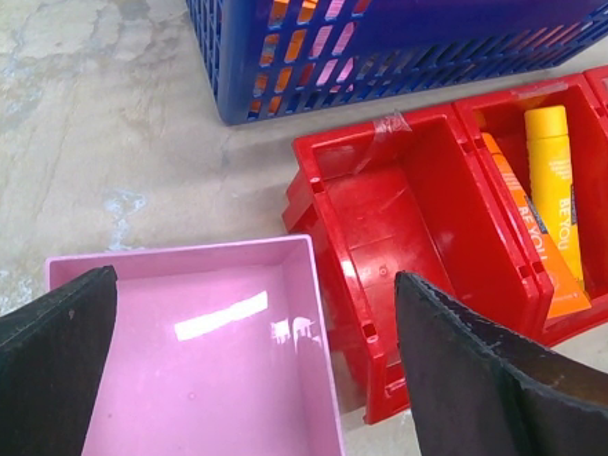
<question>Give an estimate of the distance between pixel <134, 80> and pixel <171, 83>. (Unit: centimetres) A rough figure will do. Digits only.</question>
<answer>3</answer>
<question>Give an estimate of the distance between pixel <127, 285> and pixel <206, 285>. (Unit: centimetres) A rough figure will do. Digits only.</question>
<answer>5</answer>
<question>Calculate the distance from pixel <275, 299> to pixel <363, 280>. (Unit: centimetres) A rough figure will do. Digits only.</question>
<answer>7</answer>
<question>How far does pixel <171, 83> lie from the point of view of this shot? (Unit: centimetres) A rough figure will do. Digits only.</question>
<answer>41</answer>
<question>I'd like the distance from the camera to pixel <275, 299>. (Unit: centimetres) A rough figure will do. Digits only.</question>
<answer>38</answer>
